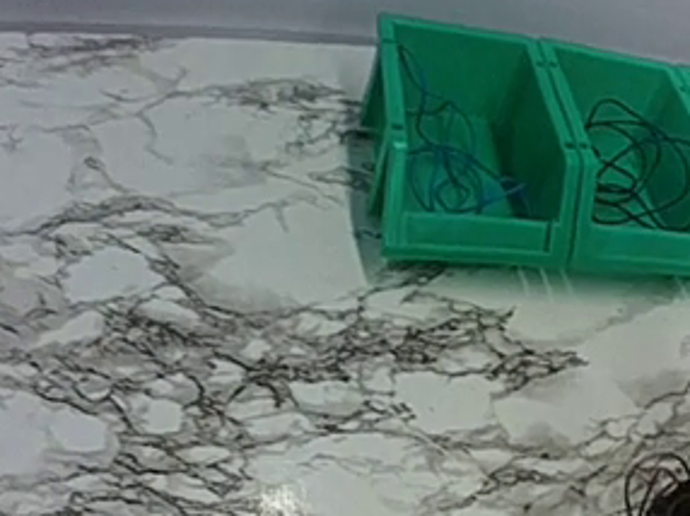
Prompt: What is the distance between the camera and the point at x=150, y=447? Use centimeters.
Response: roughly 40.3 centimeters

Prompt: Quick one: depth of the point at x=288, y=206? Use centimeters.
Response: roughly 53.2 centimeters

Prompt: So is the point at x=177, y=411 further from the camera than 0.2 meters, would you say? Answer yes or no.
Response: yes

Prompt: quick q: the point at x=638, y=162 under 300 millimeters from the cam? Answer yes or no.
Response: no

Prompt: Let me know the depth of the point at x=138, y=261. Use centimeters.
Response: roughly 48.0 centimeters

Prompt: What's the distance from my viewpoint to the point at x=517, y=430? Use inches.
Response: roughly 17.6 inches

